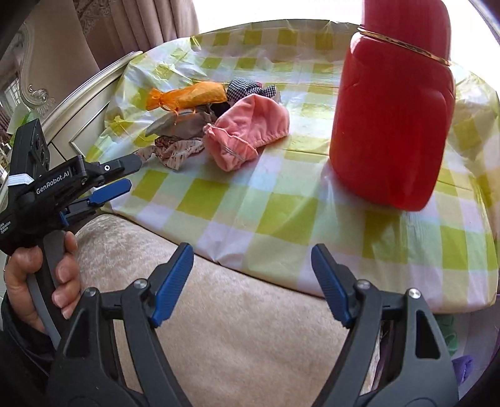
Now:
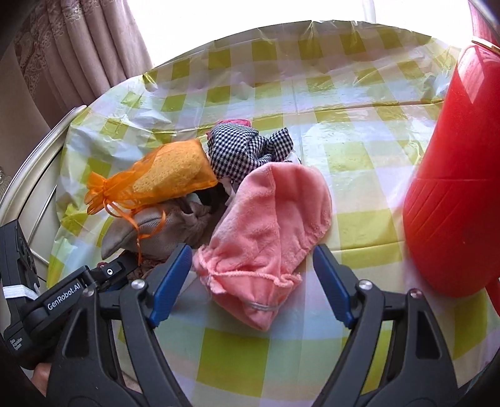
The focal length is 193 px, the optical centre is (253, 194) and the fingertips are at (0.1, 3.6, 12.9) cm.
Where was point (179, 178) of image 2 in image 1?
[208, 95]
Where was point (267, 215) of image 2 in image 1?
[246, 116]
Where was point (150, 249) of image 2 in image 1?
[179, 132]
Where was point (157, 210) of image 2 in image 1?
[191, 109]
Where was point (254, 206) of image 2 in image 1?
[240, 110]
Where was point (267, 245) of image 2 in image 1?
[241, 128]
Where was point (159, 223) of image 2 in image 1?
[191, 114]
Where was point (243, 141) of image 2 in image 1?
[247, 85]
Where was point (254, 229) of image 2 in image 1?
[237, 118]
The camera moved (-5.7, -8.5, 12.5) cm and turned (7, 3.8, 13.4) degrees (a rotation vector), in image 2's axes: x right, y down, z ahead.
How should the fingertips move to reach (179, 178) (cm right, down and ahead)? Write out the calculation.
In image 1: (208, 95)
Lens distortion: too large to triangulate
Estimated depth ≈ 14.9 cm
Right of the camera ≈ -6.0 cm
Down from the camera ≈ -1.3 cm
From the fingertips = (right, down, depth) - fingertips = (-6.0, -1.3, 14.9) - (0.1, 3.6, 12.9) = (-6.1, -4.9, 2.0) cm
Would the fingertips close on that exact spot? no
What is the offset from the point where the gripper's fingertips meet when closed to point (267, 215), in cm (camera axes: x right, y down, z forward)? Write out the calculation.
In image 1: (246, 116)
Lens distortion: too large to triangulate
Estimated depth ≈ 13.6 cm
Right of the camera = (x - centre x) × depth / focal length = (267 - 253) × 13.6 / 193 = 1.0 cm
Down from the camera = (y - centre y) × depth / focal length = (215 - 194) × 13.6 / 193 = 1.5 cm
From the fingertips = (right, down, depth) - fingertips = (1.0, 1.5, 13.6) - (0.1, 3.6, 12.9) = (0.9, -2.1, 0.7) cm
Would the fingertips close on that exact spot? no
